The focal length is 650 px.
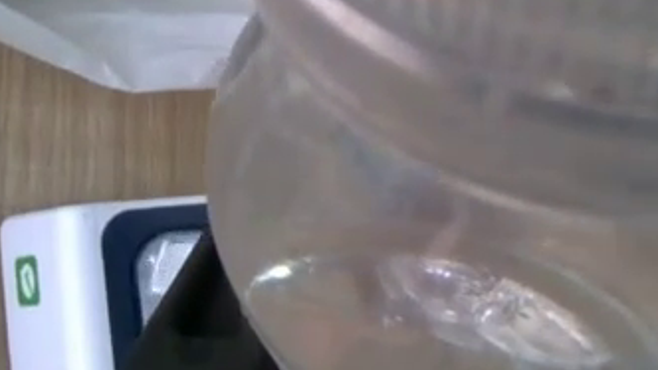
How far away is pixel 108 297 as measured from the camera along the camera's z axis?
0.234 meters

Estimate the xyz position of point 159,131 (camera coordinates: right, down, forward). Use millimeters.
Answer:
(-79, -26, 319)

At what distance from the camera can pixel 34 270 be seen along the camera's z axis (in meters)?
0.245

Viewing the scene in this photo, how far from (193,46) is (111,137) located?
0.066 m

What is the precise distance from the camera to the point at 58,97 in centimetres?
28.9

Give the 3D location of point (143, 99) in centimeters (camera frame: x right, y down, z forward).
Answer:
(-8.6, -4.0, 31.6)

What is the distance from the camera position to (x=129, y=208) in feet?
0.797

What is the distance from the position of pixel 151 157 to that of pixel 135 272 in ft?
0.284

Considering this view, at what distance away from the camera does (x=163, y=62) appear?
0.259m

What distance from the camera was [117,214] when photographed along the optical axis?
0.787 feet

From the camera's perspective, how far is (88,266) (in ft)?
0.765

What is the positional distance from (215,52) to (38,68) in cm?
7.7

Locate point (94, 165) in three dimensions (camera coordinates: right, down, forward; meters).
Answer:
(-0.101, -0.009, 0.296)

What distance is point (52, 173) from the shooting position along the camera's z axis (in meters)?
0.284

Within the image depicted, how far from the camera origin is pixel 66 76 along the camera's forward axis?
293 mm

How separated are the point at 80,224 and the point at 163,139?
9.3 centimetres
